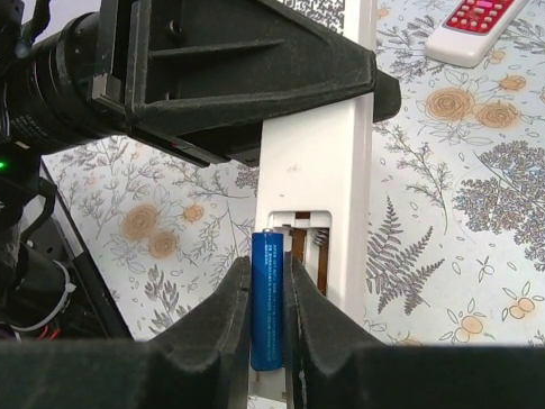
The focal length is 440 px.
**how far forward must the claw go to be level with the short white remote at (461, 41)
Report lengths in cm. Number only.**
29.8

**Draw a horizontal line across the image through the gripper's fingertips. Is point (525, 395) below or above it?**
below

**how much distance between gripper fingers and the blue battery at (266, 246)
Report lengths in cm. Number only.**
1.7

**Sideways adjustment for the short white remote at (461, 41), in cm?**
right: 17.2

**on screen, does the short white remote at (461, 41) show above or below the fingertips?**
above

